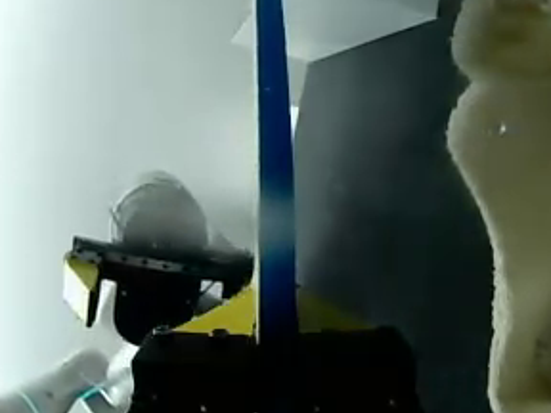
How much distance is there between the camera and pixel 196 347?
8.3 cm

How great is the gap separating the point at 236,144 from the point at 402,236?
1257 millimetres

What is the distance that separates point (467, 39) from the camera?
9.3 cm

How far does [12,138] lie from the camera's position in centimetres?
134.9

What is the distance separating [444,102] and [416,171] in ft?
0.203

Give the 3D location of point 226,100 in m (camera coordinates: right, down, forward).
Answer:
(-0.185, -0.397, 1.475)

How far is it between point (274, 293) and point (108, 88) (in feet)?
4.934

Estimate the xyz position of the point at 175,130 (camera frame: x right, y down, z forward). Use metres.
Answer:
(-0.379, -0.279, 1.470)

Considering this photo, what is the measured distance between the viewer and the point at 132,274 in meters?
0.284

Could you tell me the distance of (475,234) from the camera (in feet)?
0.791

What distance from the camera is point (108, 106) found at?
139.7 cm

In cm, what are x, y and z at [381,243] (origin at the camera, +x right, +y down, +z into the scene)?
(9.6, 3.5, 35.9)

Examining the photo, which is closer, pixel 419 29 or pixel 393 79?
pixel 419 29

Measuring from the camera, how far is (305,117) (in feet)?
2.111

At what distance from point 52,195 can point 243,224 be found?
78.6 cm

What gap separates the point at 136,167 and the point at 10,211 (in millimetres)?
597

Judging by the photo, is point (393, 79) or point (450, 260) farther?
point (393, 79)

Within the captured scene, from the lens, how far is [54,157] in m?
1.405

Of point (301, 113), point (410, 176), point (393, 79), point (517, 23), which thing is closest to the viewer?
point (517, 23)

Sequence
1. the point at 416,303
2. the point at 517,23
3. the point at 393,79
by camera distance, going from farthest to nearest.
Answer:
1. the point at 393,79
2. the point at 416,303
3. the point at 517,23

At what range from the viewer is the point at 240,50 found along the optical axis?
4.711 ft

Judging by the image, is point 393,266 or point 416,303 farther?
point 393,266

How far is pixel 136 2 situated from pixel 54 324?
139.3cm
